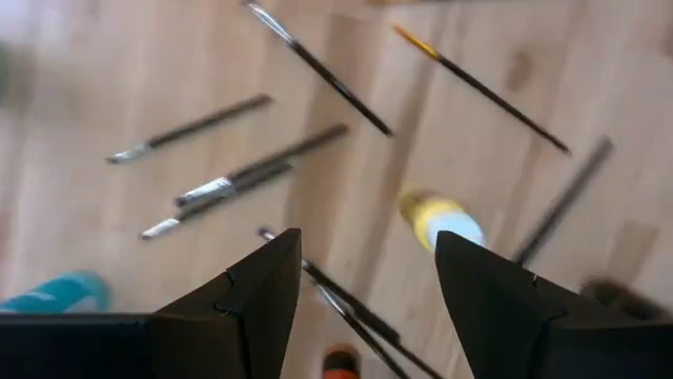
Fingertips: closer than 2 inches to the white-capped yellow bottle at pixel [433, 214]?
No.
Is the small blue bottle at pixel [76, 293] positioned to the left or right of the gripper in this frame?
Left.
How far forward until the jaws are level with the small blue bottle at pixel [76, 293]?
4.9 inches.
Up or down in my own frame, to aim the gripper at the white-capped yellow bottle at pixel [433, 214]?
Down.
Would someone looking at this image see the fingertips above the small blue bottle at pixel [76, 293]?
Yes.
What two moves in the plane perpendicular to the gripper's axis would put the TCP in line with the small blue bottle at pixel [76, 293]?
Left by 8.5 inches, down by 4.3 inches.
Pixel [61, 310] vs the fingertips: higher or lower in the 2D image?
Lower.
